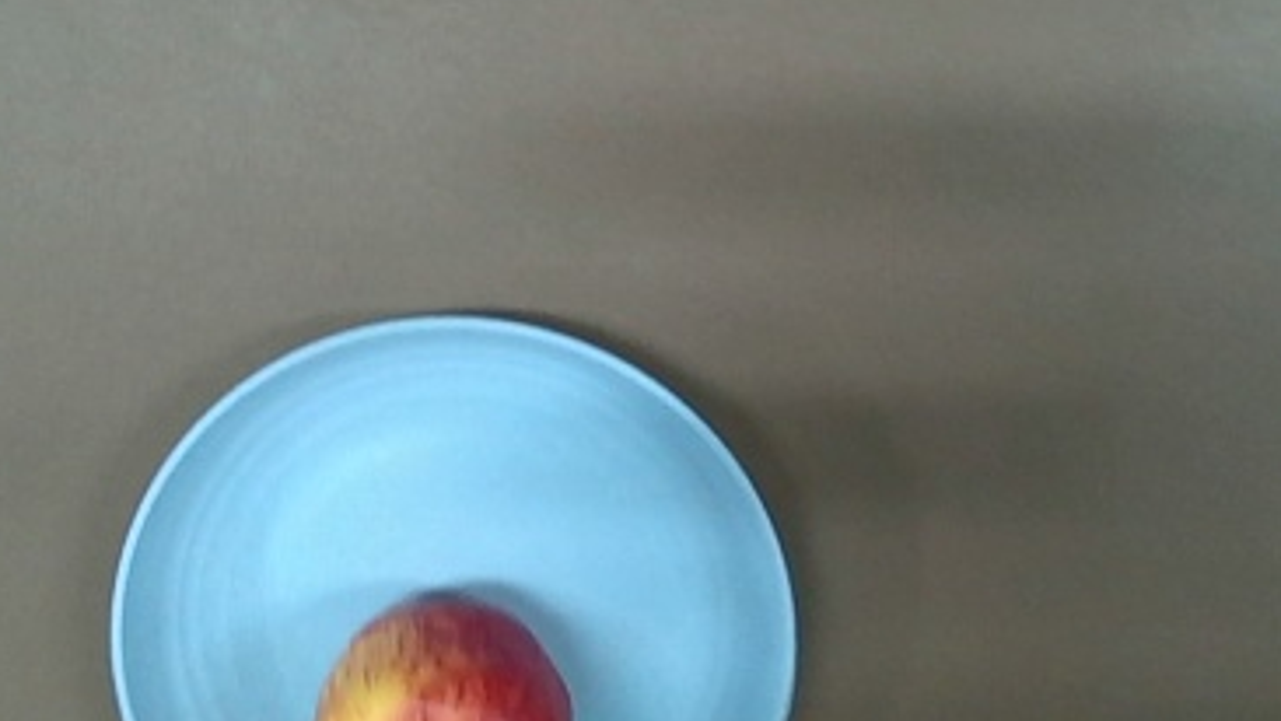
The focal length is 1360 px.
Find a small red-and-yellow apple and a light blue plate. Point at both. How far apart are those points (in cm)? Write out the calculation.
Small red-and-yellow apple: at (446, 719), depth ~ 36.0 cm
Light blue plate: at (495, 456), depth ~ 40.4 cm
Difference across the image ~ 6.6 cm
Depth difference = 40.4 - 36.0 = 4.4 cm
Straight-line distance = sqrt(difference across the image**2 + depth difference**2) = sqrt(6.6**2 + 4.4**2) = 7.9 cm
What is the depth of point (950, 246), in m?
0.405
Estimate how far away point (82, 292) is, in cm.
40.4
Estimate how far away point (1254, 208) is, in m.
0.404
